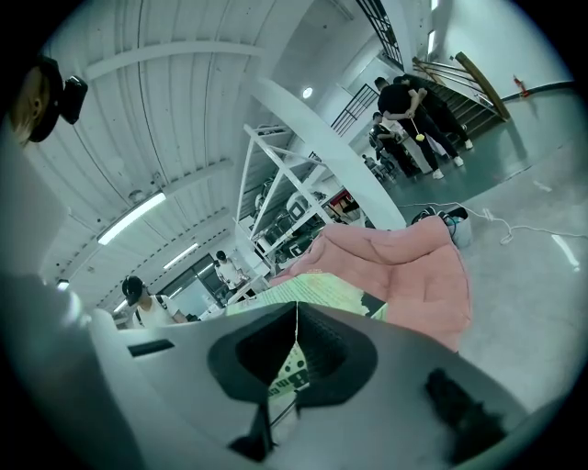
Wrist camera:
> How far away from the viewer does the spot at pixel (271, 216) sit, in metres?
2.32
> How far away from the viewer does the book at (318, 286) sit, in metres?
0.25
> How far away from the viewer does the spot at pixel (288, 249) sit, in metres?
2.15
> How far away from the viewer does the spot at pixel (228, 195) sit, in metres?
3.59
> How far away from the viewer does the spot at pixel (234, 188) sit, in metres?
3.15
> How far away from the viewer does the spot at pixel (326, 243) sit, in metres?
0.87
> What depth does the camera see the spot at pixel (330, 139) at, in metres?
1.20
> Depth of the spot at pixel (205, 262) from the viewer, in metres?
4.66
